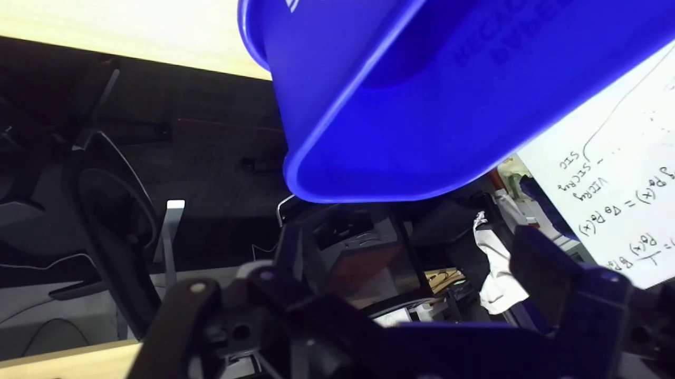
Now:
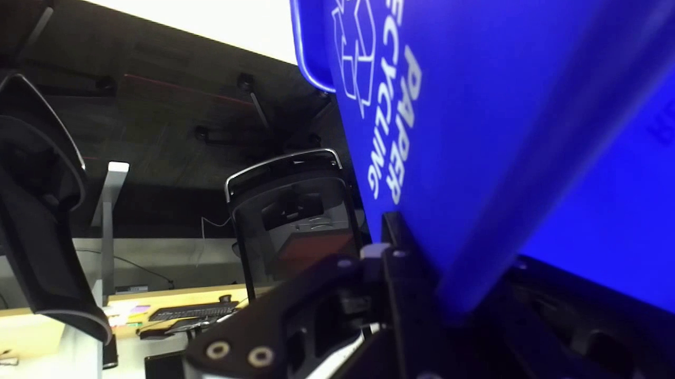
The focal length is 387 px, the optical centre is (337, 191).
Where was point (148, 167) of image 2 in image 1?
[202, 202]
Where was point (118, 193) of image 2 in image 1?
[176, 229]
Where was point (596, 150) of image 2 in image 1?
moved
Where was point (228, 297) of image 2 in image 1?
hidden
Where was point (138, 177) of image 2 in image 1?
[194, 212]
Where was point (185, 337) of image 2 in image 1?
[247, 361]
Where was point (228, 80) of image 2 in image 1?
[270, 113]
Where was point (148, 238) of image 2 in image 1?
[204, 269]
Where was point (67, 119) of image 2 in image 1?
[131, 165]
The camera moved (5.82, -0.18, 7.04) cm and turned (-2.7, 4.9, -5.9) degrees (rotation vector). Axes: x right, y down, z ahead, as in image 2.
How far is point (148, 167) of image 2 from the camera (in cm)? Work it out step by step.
Same point in image 1: (202, 202)
Lens distortion: small
With the camera's turn undone = (202, 202) rotated by (2.7, -4.9, 5.9) degrees = (164, 168)
Shift in x = 164 − 148 = 16 px
Pixels from centre = 164 − 337 = -173 px
Depth = (focal length × move right − pixels from centre × move ahead) / shift = (387 × 5.82 − (-173) × 7.04) / 16 = (2252.34 − (-1217.92)) / 16 = 3470.26 / 16 = 216.9 cm
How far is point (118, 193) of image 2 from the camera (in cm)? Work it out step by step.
Same point in image 1: (176, 229)
Lens distortion: small
With the camera's turn undone = (176, 229) rotated by (2.7, -4.9, 5.9) degrees = (134, 193)
Shift in x = 134 − 118 = 16 px
Pixels from centre = 134 − 337 = -203 px
Depth = (focal length × move right − pixels from centre × move ahead) / shift = (387 × 5.82 − (-203) × 7.04) / 16 = (2252.34 − (-1429.12)) / 16 = 3681.46 / 16 = 230.1 cm
